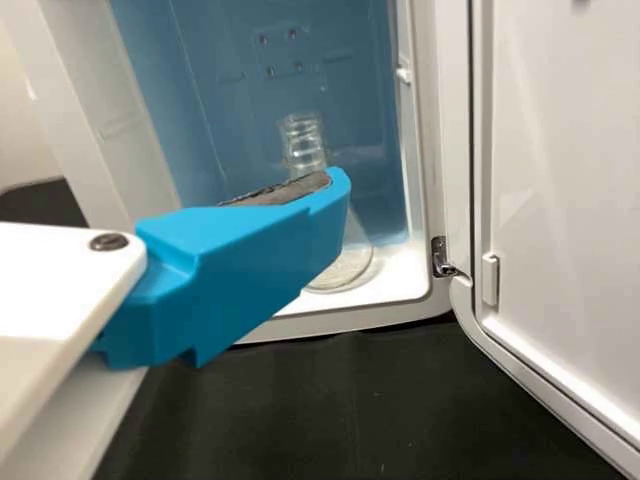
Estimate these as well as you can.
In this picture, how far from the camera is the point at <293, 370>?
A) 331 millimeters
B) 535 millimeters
A
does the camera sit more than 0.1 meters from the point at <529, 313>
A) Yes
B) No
A
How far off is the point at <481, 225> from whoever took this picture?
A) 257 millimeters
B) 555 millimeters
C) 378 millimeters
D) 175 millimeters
A
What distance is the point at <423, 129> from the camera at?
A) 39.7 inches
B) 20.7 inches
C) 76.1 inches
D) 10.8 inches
D
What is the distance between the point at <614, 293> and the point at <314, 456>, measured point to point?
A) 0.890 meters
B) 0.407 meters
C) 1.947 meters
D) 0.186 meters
D
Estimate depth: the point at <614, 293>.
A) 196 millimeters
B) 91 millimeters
A
